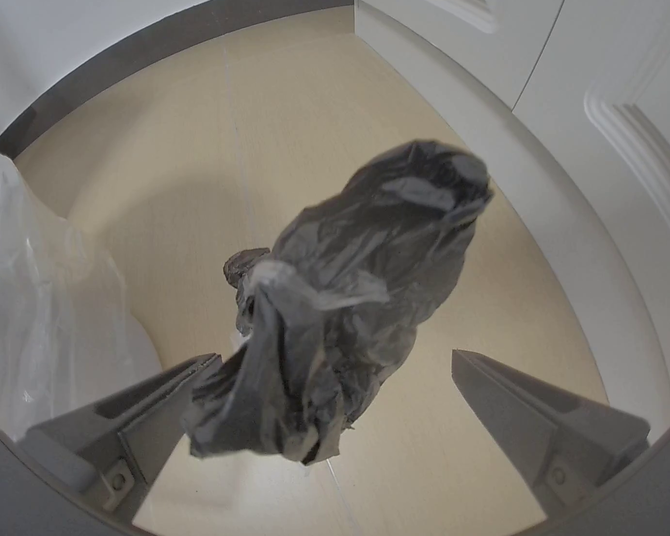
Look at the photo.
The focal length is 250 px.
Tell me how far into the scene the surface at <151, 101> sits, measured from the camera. 0.34 metres
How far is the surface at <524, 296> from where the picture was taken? 0.20 metres
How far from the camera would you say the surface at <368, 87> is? 0.30 metres
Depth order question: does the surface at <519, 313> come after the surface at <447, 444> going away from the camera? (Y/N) Y
